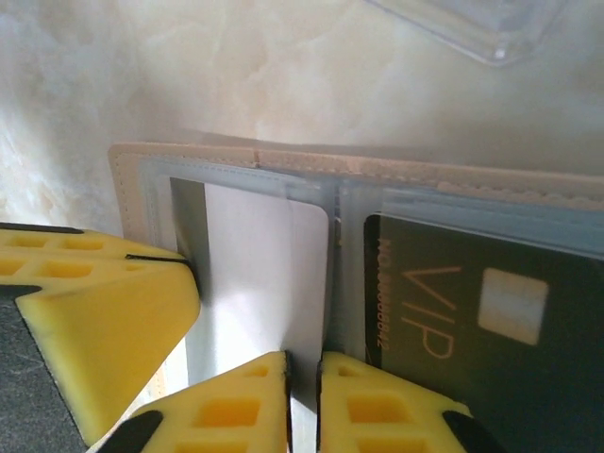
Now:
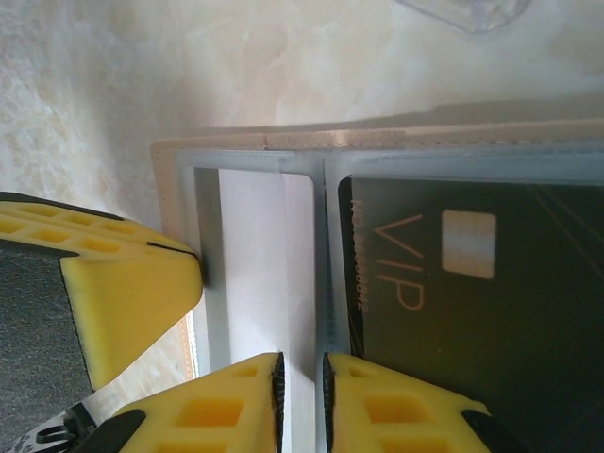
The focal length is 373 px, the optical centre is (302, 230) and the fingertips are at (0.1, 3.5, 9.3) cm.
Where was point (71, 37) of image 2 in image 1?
out of view
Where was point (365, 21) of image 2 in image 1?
[363, 37]
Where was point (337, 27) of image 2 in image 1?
[328, 43]
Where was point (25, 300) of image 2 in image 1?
out of view
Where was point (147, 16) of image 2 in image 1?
[90, 15]
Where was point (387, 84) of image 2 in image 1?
[389, 109]
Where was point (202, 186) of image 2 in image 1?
[182, 197]
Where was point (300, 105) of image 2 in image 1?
[286, 123]
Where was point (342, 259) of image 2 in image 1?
[362, 293]
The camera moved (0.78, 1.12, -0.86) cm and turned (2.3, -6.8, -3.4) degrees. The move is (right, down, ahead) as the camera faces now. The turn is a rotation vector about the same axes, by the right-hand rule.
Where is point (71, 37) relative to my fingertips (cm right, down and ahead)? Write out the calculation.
Same point in image 1: out of view, so can't triangulate
Estimated depth: about 17.9 cm
Right of the camera: about -11.3 cm
Down from the camera: about -9.4 cm
Offset = (right, down, depth) - fingertips = (-11.3, -9.4, 17.9) - (0.1, 3.5, 9.3) = (-11.4, -12.9, 8.6) cm
If I closed now, would that point be between the fingertips? no
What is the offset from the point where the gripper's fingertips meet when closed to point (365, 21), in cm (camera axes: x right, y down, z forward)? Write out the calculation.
Same point in image 1: (363, 37)
Lens distortion: small
Without the rotation = (363, 37) rotated by (-2.3, 6.8, 3.4) degrees = (419, 56)
Shift in x = 419 - 365 = 54 px
Pixels from centre = 419 - 302 = 117 px
Depth = (focal length * move right - pixels from centre * move ahead) / shift = (373 * 0.78 - 117 * (-0.86)) / 54 = (290.94 - (-100.62)) / 54 = 391.56 / 54 = 7.3 cm
Right of the camera = (x - centre x) * depth / focal length = (365 - 302) * 7.3 / 373 = 1.2 cm
Down from the camera = (y - centre y) * depth / focal length = (21 - 230) * 7.3 / 373 = -4.1 cm
Offset = (right, down, depth) - fingertips = (1.2, -4.1, 7.3) - (0.1, 3.5, 9.3) = (1.1, -7.6, -2.0) cm
If I closed now, would that point be between the fingertips? no
